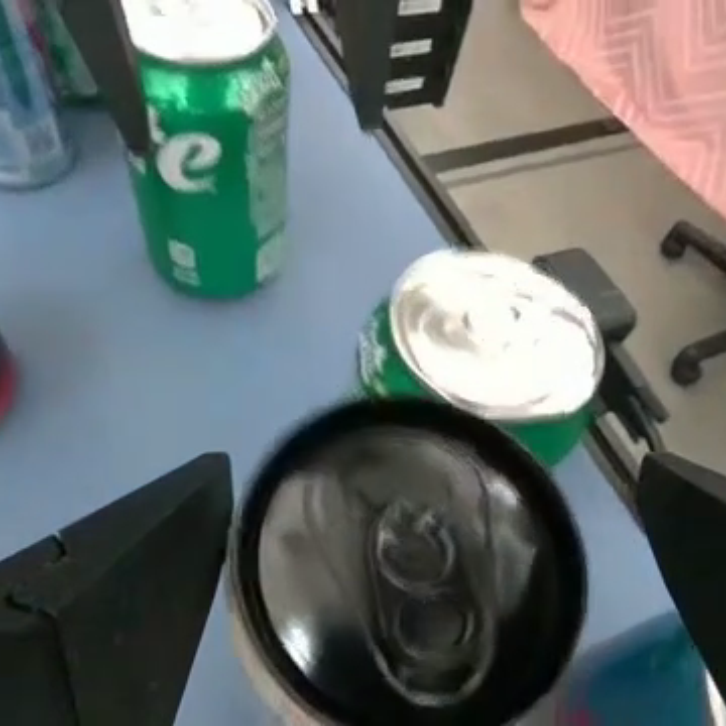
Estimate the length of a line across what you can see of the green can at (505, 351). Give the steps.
True span ~ 6.3 cm
Endpoints: (383, 301), (596, 389)
Span in the image = sqrt((596 - 383)**2 + (389 - 301)**2) = 230 px
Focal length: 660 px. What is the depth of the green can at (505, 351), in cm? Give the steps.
Depth = focal length * true span / span in the image = 660 * 6.3 / 230 = 18.1 cm
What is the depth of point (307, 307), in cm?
32.2
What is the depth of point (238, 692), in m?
0.229
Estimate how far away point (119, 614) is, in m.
0.070
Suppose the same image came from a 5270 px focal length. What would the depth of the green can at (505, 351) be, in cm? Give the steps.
Depth = focal length * true span / span in the image = 5270 * 6.3 / 230 = 144.4 cm
